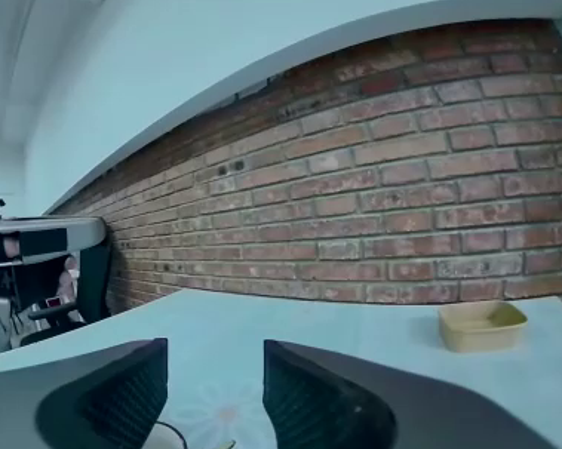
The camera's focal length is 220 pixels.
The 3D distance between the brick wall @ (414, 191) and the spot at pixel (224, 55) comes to 61.4 cm.
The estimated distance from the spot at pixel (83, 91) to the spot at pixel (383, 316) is 186.6 cm.
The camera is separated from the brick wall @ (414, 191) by 53.2 cm.
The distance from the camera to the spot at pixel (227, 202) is 74.3 cm.
